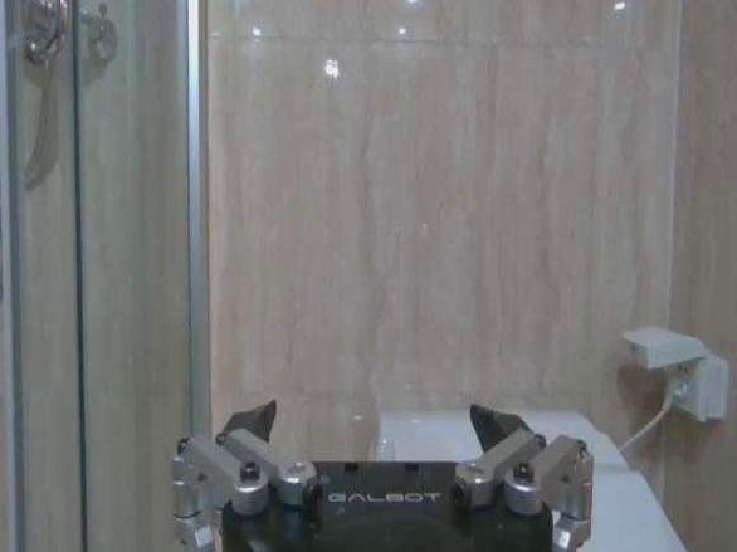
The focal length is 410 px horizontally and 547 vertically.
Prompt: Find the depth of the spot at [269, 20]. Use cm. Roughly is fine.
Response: 89 centimetres

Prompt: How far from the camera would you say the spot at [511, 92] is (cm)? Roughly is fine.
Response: 93 centimetres

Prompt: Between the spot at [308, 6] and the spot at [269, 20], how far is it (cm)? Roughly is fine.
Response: 9 centimetres

